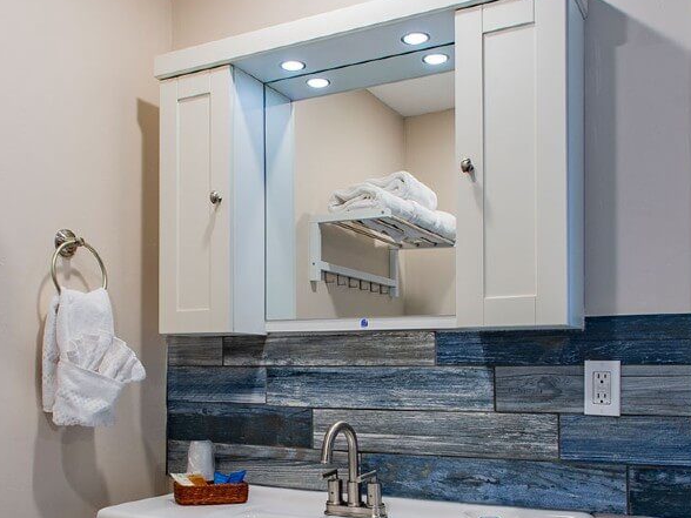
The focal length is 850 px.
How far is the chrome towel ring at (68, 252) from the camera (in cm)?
180.2
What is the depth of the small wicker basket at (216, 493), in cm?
181.2
